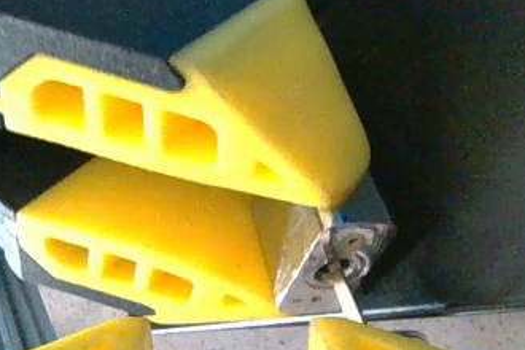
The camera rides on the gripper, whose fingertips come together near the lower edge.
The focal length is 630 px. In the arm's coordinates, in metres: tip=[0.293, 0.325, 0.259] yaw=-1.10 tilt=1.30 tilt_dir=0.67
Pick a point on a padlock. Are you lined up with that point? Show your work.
Padlock: pixel (323, 263)
Spot straight below the gripper: below the image
Gap right in the image ≈ 0.009 m
Gap up in the image ≈ 0.020 m
Image right, in the arm's axes = (cos(yaw), sin(yaw)) = (cos(-1.10), sin(-1.10)) = (0.454, -0.891)
Image up, in the arm's axes = (-sin(yaw), cos(yaw)) = (0.891, 0.454)
Move = gap right × image right + gap up × image up = 0.009 × (0.454, -0.891) + 0.020 × (0.891, 0.454) = (0.022, 0.001) m
Target = tip + move = (0.293, 0.325) + (0.022, 0.001) = (0.315, 0.326) m
Length of the move = √(0.022² + 0.001²) = 0.022 m
Lined up (within 0.02 m)? 0.022 ≥ 0.02, so no
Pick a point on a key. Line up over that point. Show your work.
Key: pixel (347, 291)
Spot straight below the gripper: below the image
Gap right in the image ≈ 0.009 m
Gap up in the image ≈ 0.018 m
Image right, in the arm's axes = (cos(yaw), sin(yaw)) = (cos(-1.10), sin(-1.10)) = (0.454, -0.891)
Image up, in the arm's axes = (-sin(yaw), cos(yaw)) = (0.891, 0.454)
Move = gap right × image right + gap up × image up = 0.009 × (0.454, -0.891) + 0.018 × (0.891, 0.454) = (0.020, 0.000) m
Target = tip + move = (0.293, 0.325) + (0.020, 0.000) = (0.313, 0.325) m
Length of the move = √(0.020² + 0.000²) = 0.02000 m
Lined up to begin with (within 0.02 m)? 0.02000 ≥ 0.02, so no
